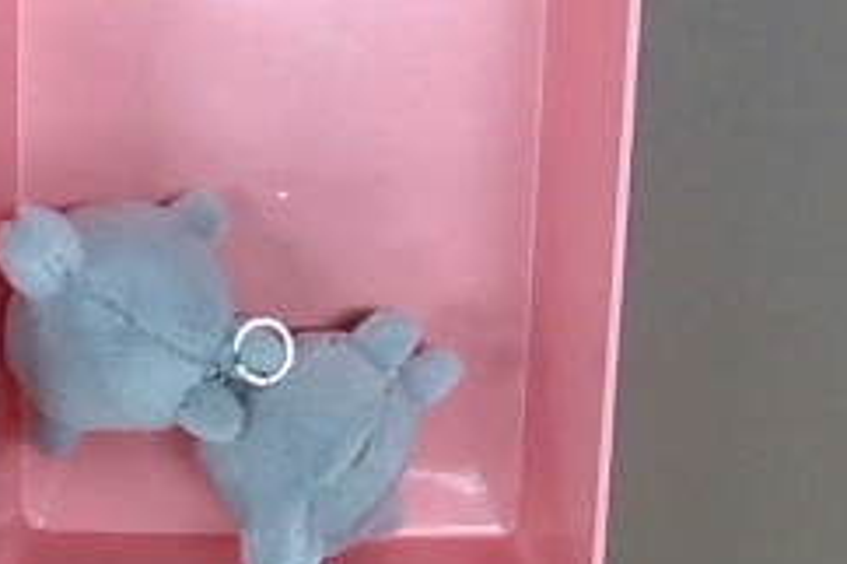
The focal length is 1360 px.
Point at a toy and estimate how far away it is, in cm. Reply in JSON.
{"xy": [313, 464], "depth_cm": 52.0}
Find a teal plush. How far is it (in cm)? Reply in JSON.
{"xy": [117, 320], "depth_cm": 50.8}
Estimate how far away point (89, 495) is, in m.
0.592
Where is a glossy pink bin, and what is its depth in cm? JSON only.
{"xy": [327, 5], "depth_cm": 56.1}
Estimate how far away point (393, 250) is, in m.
0.577
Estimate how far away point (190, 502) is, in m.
0.593
